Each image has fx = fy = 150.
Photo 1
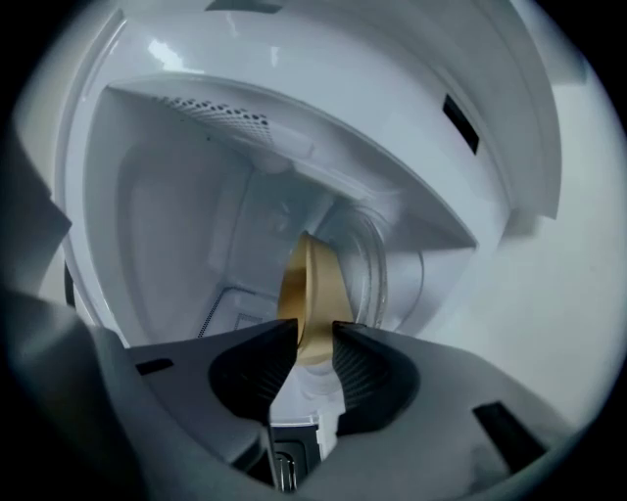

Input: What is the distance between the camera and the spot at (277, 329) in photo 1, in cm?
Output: 8 cm
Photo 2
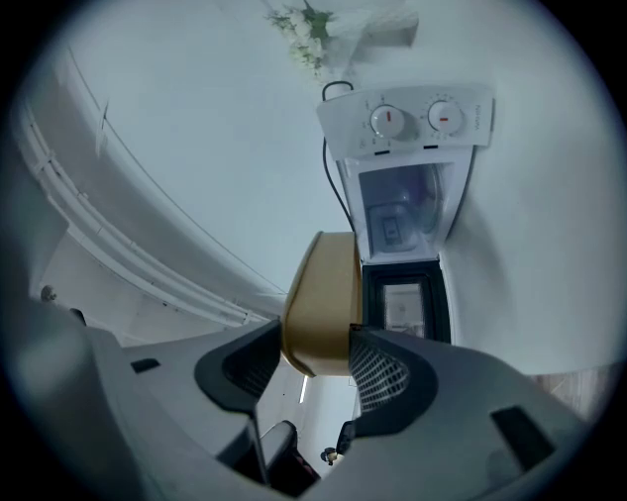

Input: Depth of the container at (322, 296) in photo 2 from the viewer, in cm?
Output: 11 cm
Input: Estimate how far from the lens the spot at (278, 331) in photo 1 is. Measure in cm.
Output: 8 cm
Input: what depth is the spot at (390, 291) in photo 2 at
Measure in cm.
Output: 41 cm
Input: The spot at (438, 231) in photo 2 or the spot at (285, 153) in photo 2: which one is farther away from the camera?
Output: the spot at (285, 153) in photo 2
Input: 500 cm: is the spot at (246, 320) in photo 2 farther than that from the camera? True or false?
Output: false
